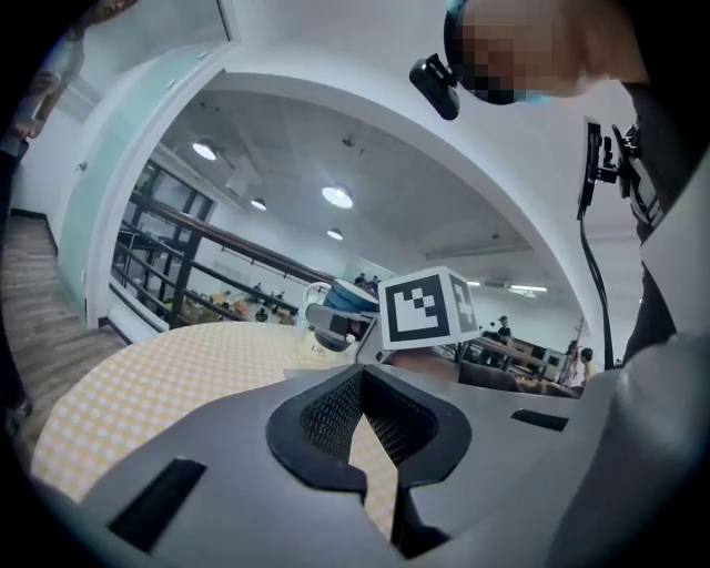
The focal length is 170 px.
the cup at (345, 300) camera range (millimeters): 212
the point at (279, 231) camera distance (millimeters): 5265
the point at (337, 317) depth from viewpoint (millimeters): 182
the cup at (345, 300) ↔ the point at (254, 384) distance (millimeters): 238
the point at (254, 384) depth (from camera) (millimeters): 247
